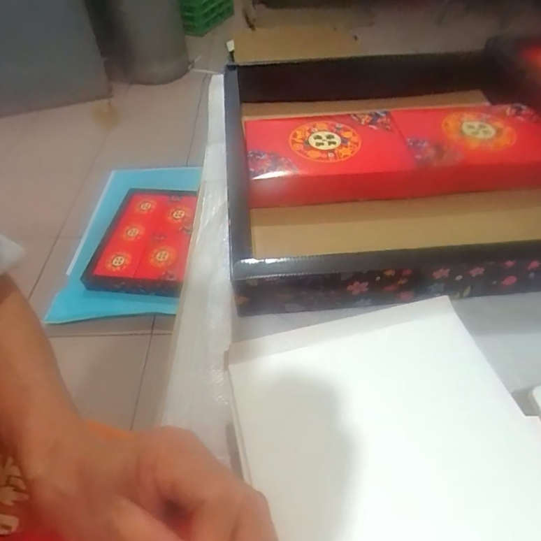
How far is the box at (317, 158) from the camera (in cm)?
50.7
